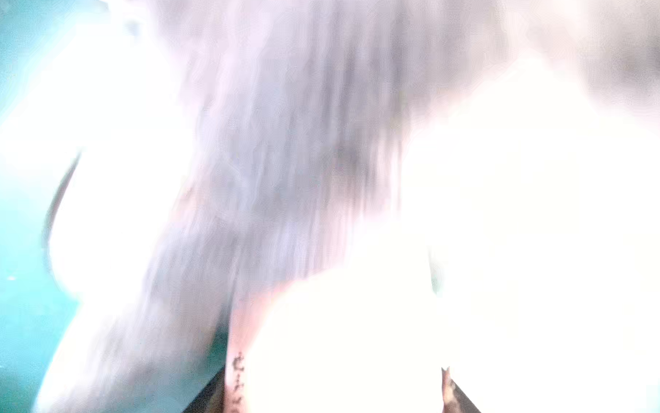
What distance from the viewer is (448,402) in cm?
7.5

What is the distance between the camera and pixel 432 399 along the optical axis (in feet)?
0.235

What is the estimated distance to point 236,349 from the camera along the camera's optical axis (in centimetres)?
7.8

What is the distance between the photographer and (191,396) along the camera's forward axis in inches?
4.15

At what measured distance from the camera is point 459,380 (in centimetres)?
9.2

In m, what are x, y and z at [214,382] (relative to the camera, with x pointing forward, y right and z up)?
(0.079, -0.038, -0.054)

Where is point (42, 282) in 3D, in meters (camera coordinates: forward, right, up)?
(0.134, -0.159, -0.039)

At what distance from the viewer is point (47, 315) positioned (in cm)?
13.1

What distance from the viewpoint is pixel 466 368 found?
9.3 cm

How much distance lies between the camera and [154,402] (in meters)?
0.108

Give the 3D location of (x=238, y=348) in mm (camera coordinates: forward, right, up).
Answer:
(78, -30, -43)

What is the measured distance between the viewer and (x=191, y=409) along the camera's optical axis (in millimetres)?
69
